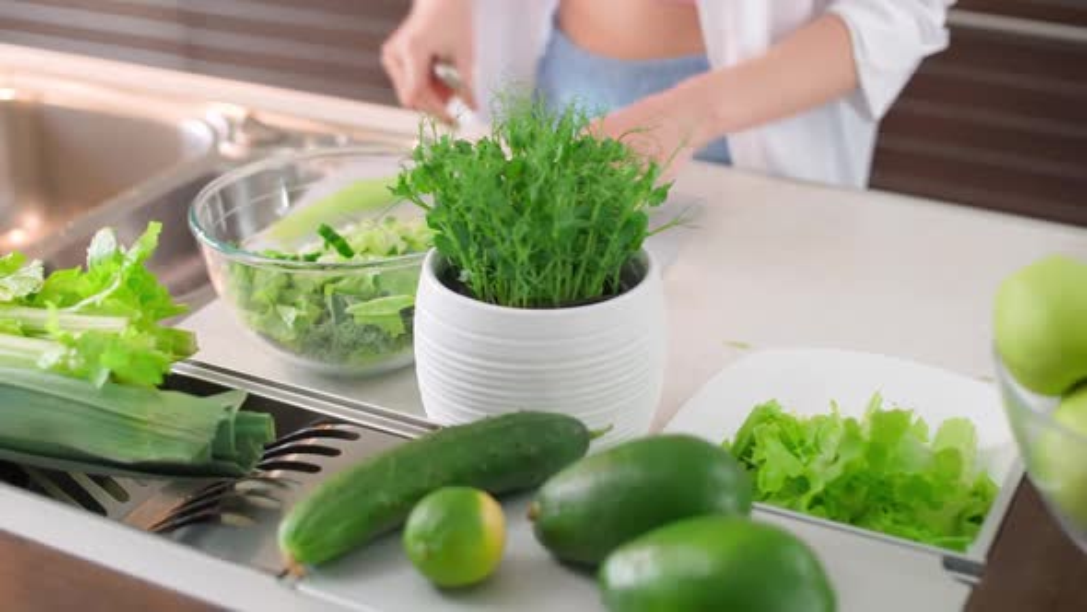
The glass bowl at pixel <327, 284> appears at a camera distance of 4.4 ft.
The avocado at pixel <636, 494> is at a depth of 3.5 ft.
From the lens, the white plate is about 4.5 ft away.
